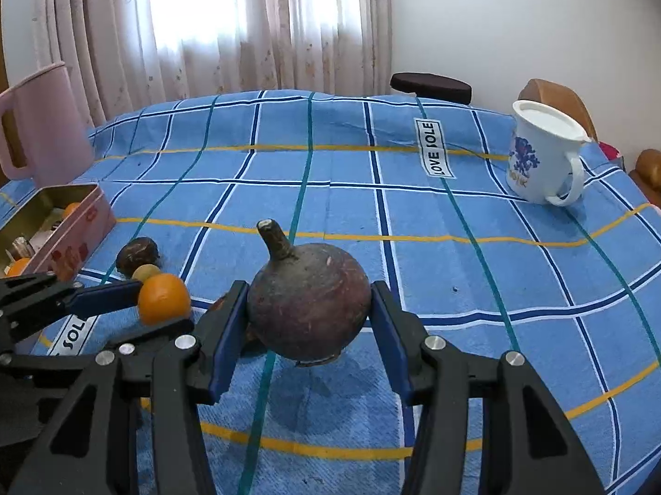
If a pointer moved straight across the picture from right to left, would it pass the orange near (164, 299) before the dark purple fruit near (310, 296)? no
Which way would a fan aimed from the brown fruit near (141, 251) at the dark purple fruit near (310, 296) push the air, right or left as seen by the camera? right
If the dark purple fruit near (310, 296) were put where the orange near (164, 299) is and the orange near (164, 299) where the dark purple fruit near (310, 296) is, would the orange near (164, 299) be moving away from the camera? no
